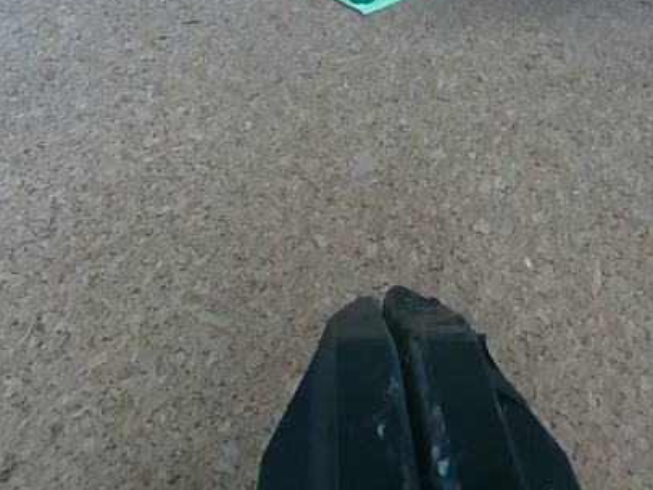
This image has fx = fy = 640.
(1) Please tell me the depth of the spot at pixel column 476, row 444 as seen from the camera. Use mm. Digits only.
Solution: 62
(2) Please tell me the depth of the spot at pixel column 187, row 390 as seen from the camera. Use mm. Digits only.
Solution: 98
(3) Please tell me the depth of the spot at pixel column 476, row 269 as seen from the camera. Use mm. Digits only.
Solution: 114
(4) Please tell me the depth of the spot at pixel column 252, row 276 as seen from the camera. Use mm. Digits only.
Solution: 113
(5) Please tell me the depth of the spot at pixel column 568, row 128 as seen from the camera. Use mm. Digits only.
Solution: 140
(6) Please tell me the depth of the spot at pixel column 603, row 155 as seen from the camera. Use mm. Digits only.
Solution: 134
